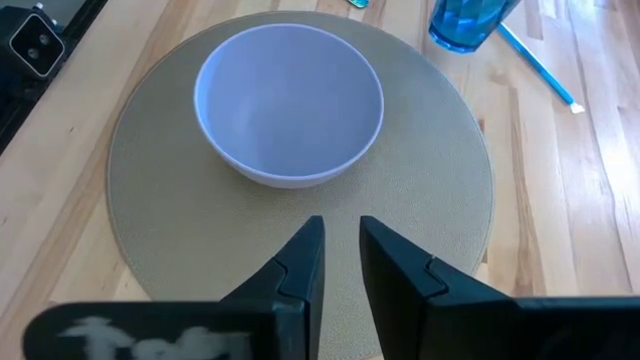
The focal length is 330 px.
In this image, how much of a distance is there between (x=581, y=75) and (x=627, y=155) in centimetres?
11.5

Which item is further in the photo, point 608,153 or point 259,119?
point 608,153

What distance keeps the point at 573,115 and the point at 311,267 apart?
45.3 cm

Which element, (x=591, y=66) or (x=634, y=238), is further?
(x=591, y=66)

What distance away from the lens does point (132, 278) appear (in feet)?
0.85

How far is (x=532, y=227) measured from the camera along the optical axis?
12.72 inches

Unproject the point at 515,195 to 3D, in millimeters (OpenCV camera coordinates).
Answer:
(201, 16, 335)

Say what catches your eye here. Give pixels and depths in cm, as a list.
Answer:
- thin blue straw (535, 64): 41.1 cm

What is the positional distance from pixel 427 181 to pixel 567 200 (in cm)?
15.4

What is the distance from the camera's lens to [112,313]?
0.110 ft

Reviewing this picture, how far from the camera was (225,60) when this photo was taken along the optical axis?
0.891ft

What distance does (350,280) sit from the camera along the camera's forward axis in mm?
280

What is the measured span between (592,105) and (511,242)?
0.761 ft

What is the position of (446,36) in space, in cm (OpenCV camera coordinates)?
(13.8, -15.6, 35.2)

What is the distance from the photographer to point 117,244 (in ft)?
0.88

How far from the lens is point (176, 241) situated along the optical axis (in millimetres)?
274

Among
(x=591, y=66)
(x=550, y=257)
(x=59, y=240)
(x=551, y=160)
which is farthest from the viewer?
(x=591, y=66)

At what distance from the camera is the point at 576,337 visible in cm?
3.5
